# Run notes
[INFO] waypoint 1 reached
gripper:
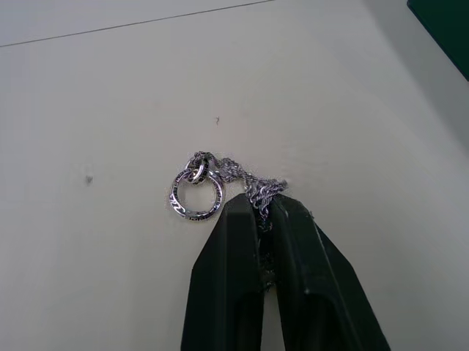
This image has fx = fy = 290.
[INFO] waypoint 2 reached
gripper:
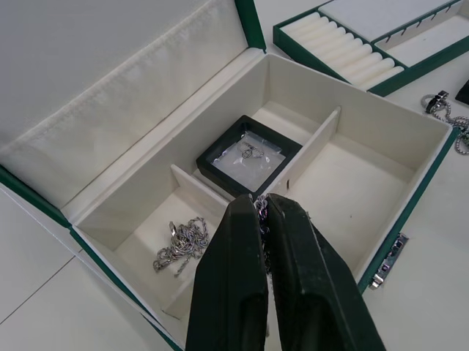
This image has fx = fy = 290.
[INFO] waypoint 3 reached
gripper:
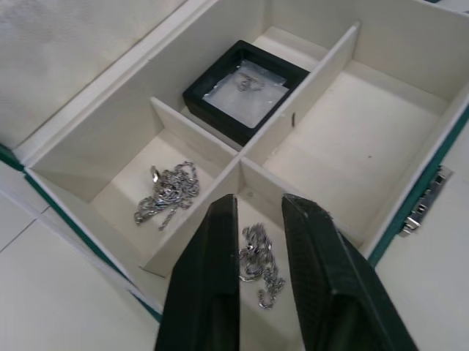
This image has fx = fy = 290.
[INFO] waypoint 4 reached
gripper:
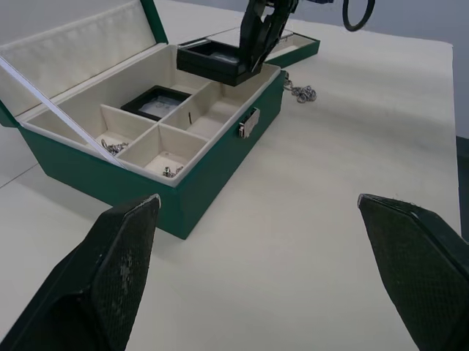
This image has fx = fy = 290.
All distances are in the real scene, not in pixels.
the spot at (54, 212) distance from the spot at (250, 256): 170 mm
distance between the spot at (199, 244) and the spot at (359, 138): 234 mm
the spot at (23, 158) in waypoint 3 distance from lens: 159 mm
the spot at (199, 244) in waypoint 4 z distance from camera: 229 mm
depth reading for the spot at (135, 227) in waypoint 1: 102 mm
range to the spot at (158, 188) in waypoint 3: 190 mm
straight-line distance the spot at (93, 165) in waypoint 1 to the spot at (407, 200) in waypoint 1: 120 mm
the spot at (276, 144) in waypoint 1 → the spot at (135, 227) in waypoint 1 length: 62 mm
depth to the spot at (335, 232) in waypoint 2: 222 mm
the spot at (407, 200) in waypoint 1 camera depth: 100 mm
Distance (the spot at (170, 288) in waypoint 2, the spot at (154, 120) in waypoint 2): 131 mm
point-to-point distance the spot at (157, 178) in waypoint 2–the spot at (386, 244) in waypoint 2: 167 mm
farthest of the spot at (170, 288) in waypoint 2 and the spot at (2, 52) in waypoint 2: the spot at (170, 288) in waypoint 2
